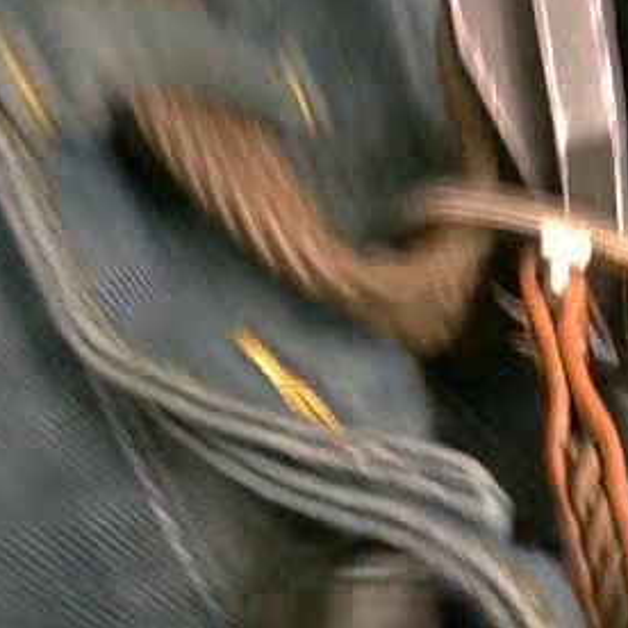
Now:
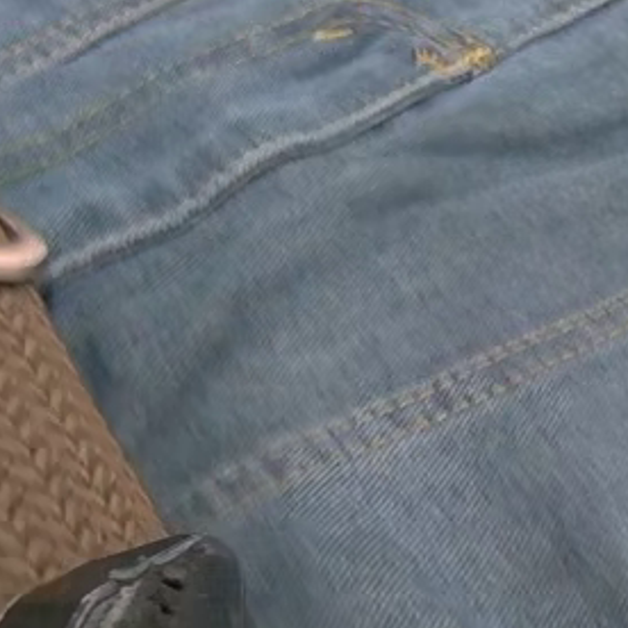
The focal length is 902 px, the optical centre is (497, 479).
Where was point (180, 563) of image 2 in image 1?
on the gripper
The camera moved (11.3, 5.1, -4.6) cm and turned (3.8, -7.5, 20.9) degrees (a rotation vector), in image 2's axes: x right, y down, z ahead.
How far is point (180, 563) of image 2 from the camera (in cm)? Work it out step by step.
Same point in image 1: it moves with the camera, so can't triangulate
Depth by eye ≈ 8.6 cm
